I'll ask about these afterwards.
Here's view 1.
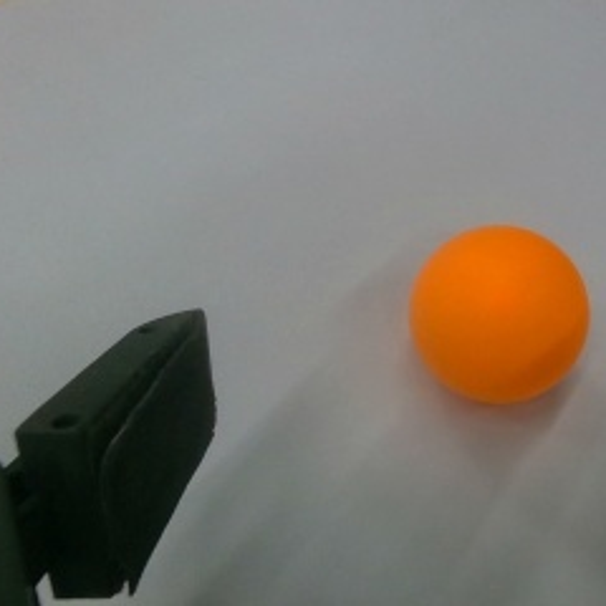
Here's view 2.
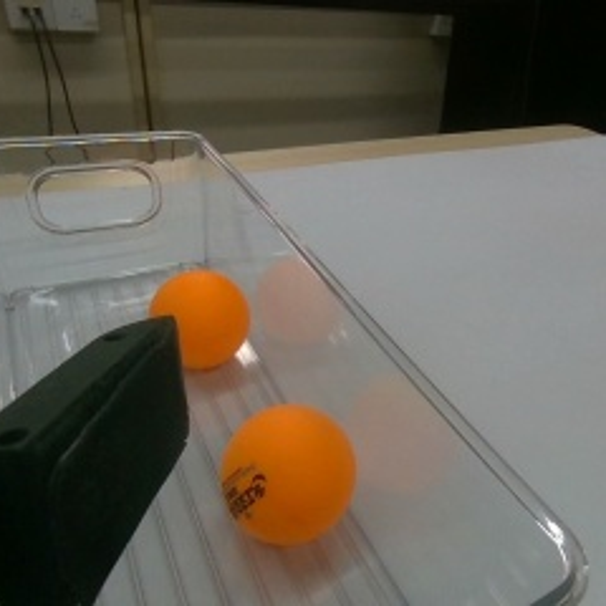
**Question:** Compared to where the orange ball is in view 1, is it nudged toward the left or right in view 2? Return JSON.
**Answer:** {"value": "left"}

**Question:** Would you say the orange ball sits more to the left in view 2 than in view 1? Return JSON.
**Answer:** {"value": "yes"}

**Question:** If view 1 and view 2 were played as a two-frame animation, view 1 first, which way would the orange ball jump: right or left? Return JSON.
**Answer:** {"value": "left"}

